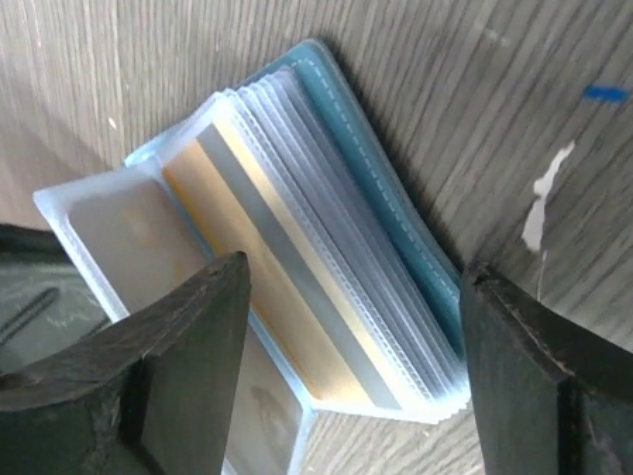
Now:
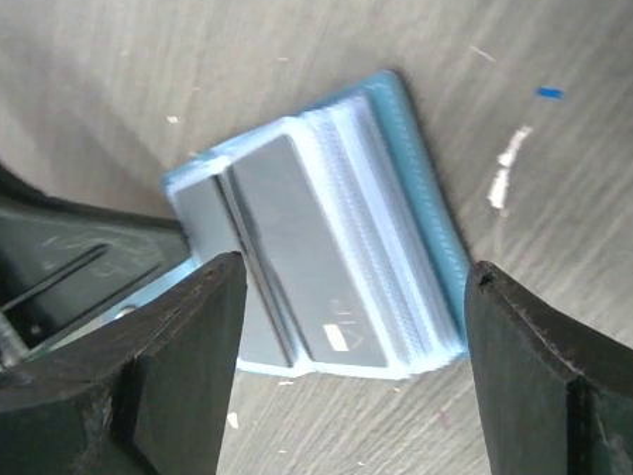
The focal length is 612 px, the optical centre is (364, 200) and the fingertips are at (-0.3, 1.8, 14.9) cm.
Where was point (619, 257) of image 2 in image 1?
out of view
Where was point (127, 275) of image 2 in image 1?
[88, 320]
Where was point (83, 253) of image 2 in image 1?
[32, 300]
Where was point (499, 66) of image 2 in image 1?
[521, 52]
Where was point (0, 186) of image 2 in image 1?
out of view
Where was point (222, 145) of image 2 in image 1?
[152, 142]
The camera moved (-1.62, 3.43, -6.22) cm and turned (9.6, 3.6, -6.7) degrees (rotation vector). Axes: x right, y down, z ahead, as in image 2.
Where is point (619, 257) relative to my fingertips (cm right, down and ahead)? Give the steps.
Same point in image 1: out of view, so can't triangulate
Estimated depth ≈ 17.5 cm
Right of the camera = (x − centre x) × depth ÷ focal length = (619 − 364) × 17.5 ÷ 612 = 7.3 cm
Down from the camera = (y − centre y) × depth ÷ focal length = (257 − 200) × 17.5 ÷ 612 = 1.6 cm
From the fingertips = (right, down, depth) − fingertips = (7.3, 1.6, 17.5) − (-0.3, 1.8, 14.9) = (7.6, -0.2, 2.6) cm
Between the fingers? no
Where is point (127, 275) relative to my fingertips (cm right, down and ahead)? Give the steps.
Same point in image 1: (88, 320)
Lens distortion: small
Corrected for the turn = (88, 320) rotated by (-9.6, -3.6, 6.7) degrees = (7, 398)
Parallax in y = 398 − 275 = 123 px
Pixels from centre = 398 − 200 = 198 px
Depth = (focal length × move down − pixels from centre × move ahead) ÷ parallax = (612 × 3.43 − 198 × (-6.22)) ÷ 123 = (2099.16 − (-1231.56)) ÷ 123 = 3330.72 ÷ 123 = 27.1 cm
Right of the camera = (x − centre x) × depth ÷ focal length = (127 − 364) × 27.1 ÷ 612 = -10.5 cm
Down from the camera = (y − centre y) × depth ÷ focal length = (275 − 200) × 27.1 ÷ 612 = 3.3 cm
From the fingertips = (right, down, depth) − fingertips = (-10.5, 3.3, 27.1) − (-0.3, 1.8, 14.9) = (-10.2, 1.5, 12.2) cm
Between the fingers? no
